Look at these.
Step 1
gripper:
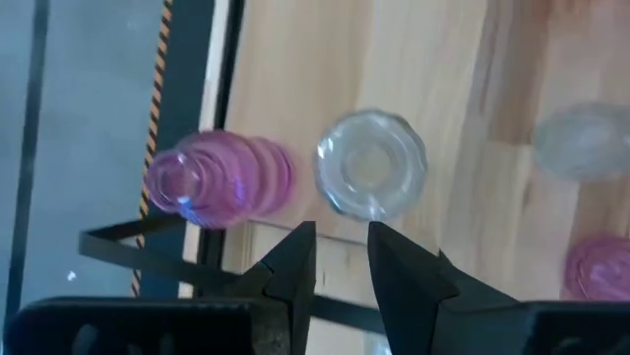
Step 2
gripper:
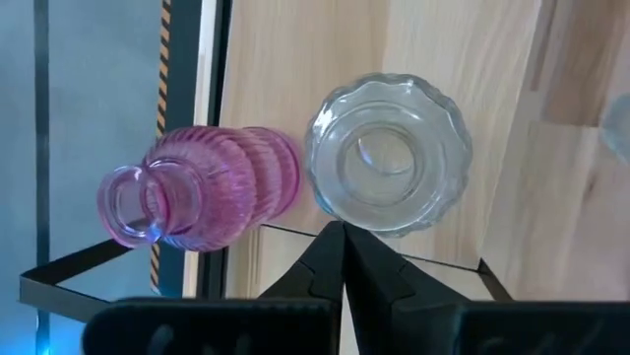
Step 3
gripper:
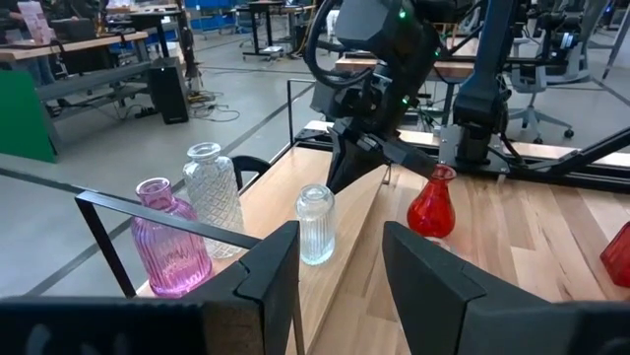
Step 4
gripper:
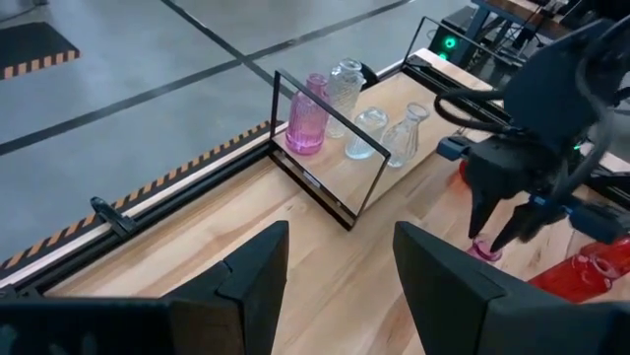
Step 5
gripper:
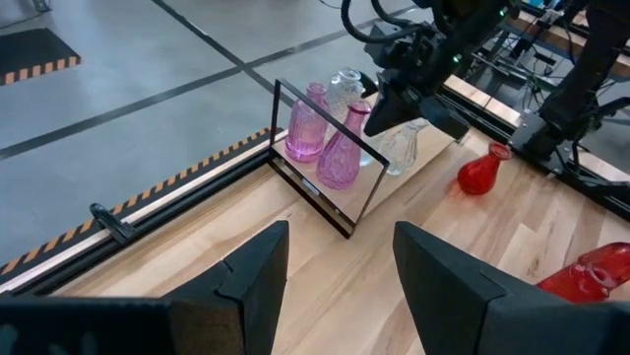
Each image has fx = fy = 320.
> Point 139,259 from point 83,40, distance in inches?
92.7 in
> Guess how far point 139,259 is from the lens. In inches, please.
16.8 in
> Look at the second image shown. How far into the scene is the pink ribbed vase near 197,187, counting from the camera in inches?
5.0 in
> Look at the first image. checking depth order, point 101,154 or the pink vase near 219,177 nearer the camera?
the pink vase near 219,177
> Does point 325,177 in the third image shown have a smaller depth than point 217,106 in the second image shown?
no
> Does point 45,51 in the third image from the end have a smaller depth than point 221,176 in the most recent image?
no
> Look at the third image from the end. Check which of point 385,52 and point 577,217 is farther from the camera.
point 577,217
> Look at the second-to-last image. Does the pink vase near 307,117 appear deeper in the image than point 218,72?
no
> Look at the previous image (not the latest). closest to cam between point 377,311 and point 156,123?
point 377,311
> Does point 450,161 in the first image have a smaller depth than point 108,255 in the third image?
yes
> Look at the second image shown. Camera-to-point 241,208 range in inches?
5.8 in
